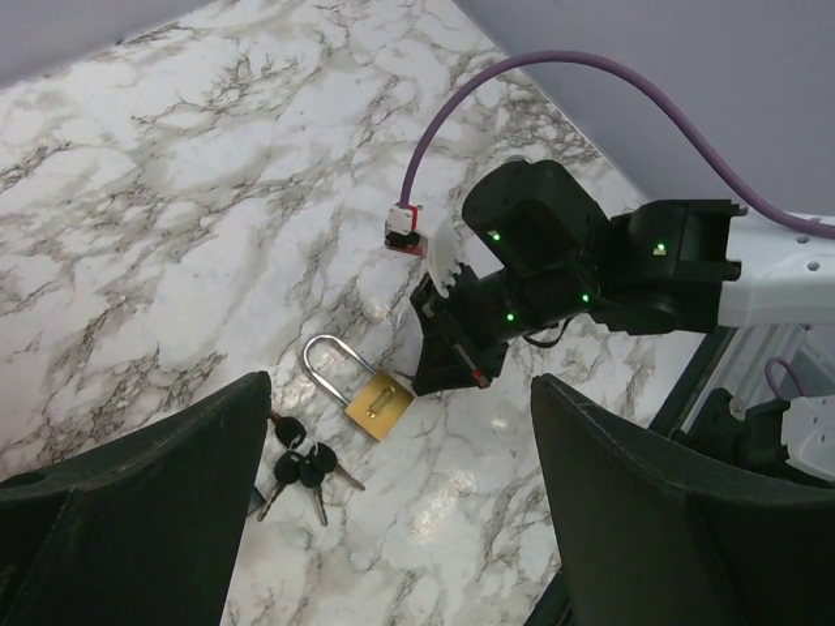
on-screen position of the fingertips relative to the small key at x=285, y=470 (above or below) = above
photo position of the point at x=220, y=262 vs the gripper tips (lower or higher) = higher
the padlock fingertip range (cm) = 34.5
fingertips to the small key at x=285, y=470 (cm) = 33.3
